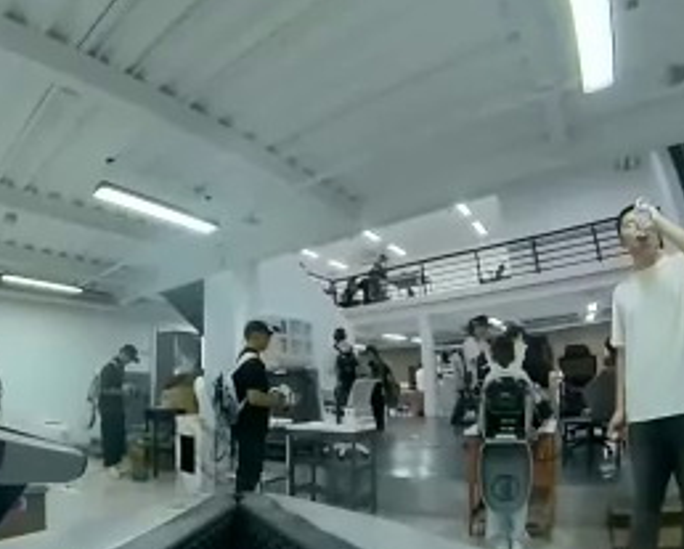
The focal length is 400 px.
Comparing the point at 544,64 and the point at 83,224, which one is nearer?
the point at 544,64

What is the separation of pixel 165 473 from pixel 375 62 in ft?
15.773

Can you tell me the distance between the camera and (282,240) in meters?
4.568

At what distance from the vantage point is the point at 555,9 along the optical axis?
6.138ft

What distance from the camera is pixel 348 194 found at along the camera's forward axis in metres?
3.859

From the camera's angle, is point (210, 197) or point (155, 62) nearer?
point (155, 62)

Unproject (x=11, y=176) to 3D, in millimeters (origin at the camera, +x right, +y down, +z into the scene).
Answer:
(-2732, -902, 2619)

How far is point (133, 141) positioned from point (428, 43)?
204.4cm

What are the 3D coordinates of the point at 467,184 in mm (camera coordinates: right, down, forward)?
(1070, -754, 3420)

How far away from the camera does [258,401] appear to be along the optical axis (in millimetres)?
2705

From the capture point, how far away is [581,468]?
3.033m

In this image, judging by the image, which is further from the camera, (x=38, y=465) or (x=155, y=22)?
(x=155, y=22)

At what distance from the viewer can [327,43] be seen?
6.666ft

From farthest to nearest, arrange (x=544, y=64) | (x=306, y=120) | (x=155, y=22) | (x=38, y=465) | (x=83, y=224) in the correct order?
(x=83, y=224) > (x=306, y=120) > (x=544, y=64) > (x=155, y=22) > (x=38, y=465)

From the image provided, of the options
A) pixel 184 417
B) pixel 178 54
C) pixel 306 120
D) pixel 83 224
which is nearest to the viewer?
pixel 178 54

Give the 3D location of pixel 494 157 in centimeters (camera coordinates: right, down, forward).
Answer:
(127.1, -95.2, 330.6)

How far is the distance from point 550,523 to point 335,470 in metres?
1.806

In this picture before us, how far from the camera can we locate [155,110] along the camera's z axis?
6.814ft

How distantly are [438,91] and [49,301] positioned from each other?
17.162 feet

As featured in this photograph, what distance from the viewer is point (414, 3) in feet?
6.018

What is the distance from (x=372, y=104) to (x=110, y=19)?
1652mm

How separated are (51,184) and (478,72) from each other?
3.420 meters

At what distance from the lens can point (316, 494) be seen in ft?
11.314
